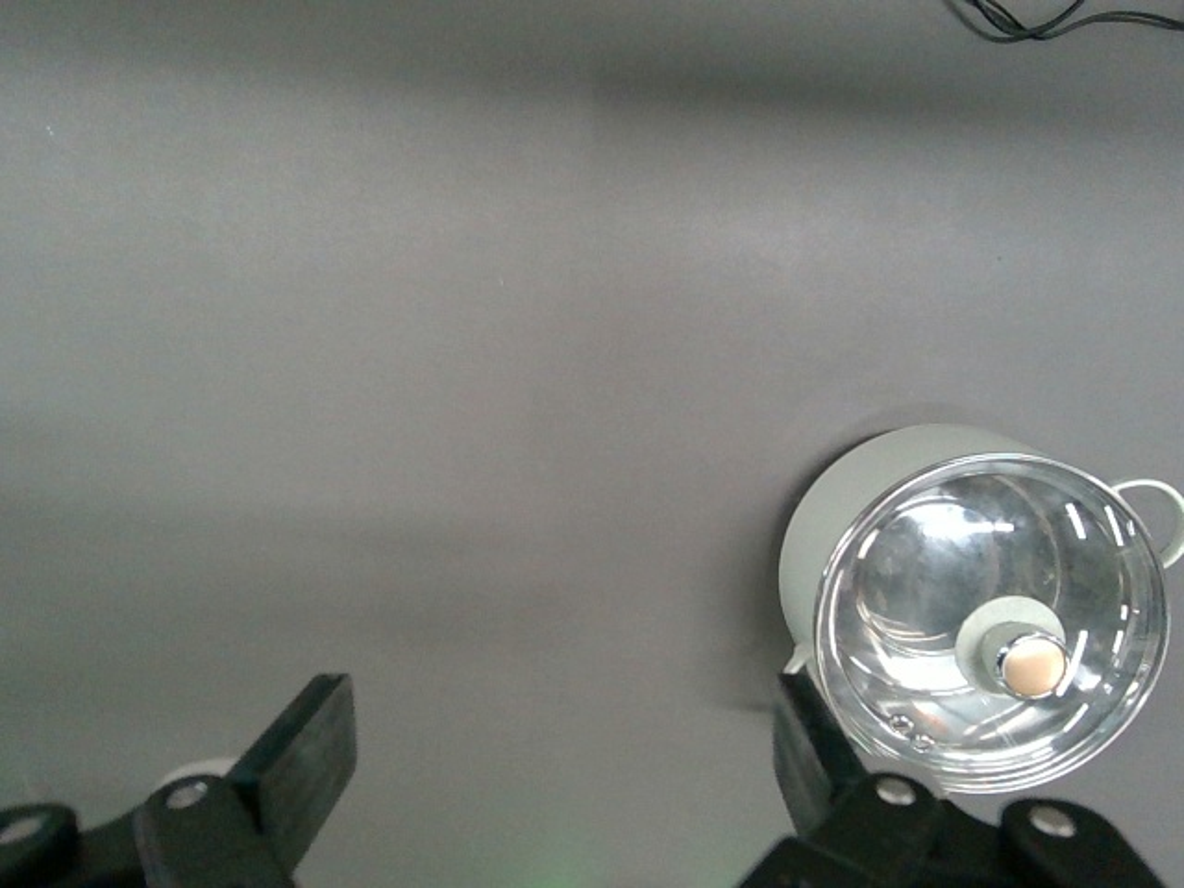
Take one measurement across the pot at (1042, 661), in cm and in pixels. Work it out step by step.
Physical span ≈ 23.1 cm
Edges: (924, 767), (1019, 444)
Span in pixels = √((1019 − 924)² + (767 − 444)²) = 337 px
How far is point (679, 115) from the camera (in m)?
0.564
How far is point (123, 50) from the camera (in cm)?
57.1
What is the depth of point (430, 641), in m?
0.643
